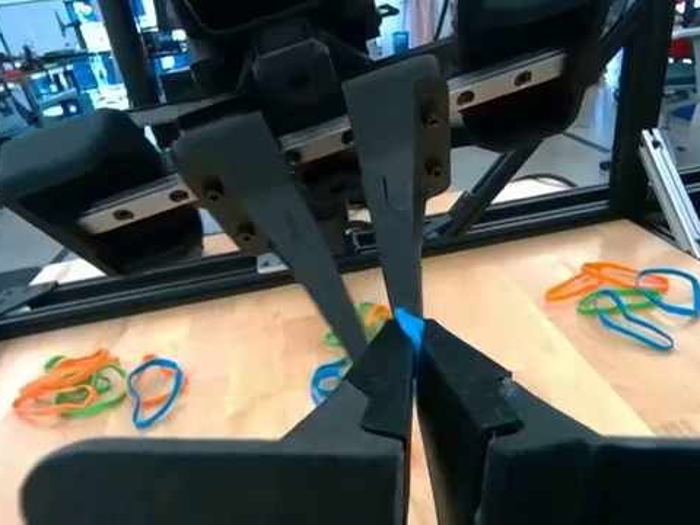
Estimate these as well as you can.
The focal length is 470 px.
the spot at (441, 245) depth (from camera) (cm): 53.4
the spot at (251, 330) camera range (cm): 45.9
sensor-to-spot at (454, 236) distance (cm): 52.9
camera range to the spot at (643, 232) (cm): 52.0
